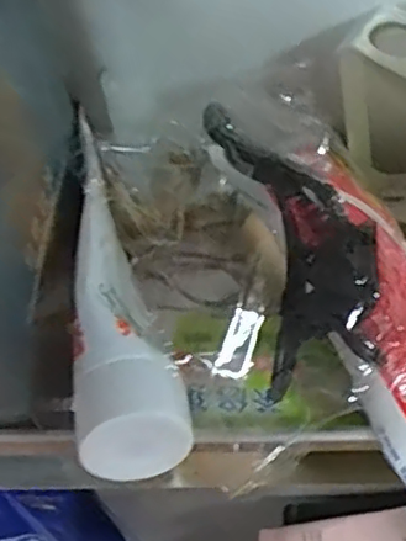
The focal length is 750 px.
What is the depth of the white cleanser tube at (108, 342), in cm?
24.8
